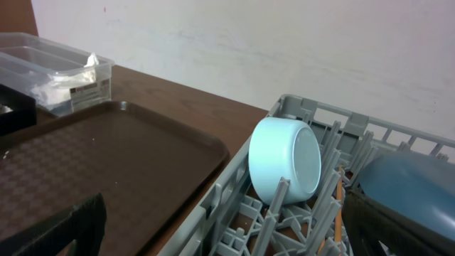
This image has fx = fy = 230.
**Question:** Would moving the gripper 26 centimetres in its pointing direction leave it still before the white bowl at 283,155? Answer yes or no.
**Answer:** no

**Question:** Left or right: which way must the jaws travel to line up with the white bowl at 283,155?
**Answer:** right

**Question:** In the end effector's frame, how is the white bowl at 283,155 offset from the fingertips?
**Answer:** right: 6.4 centimetres; down: 6.5 centimetres; forward: 15.0 centimetres

